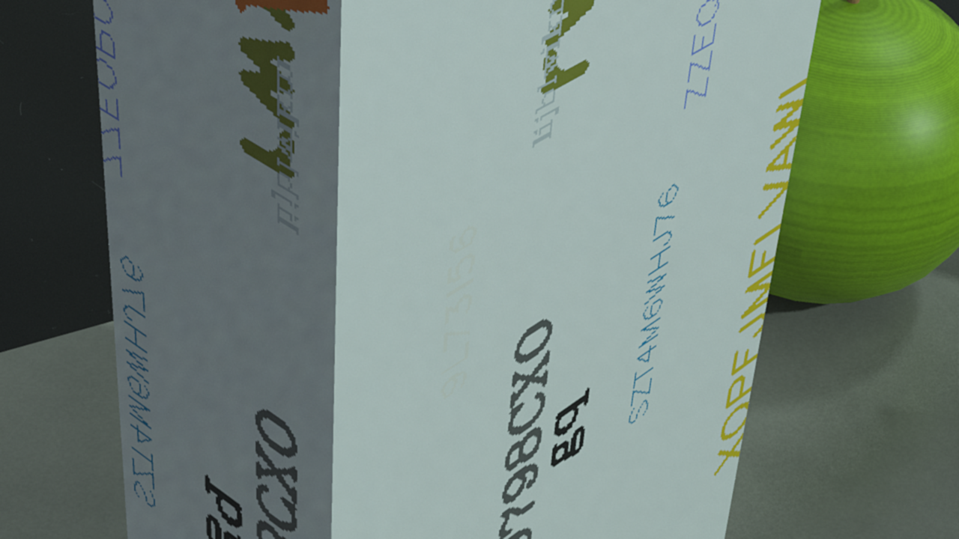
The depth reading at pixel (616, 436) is 289 millimetres.
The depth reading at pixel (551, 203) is 247 millimetres.
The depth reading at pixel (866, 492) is 366 millimetres.
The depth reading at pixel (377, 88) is 210 millimetres.
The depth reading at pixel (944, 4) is 1842 millimetres.
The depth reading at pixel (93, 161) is 1566 millimetres.
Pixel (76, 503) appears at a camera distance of 353 millimetres.
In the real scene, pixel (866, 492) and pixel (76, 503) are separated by 140 millimetres, point to point.
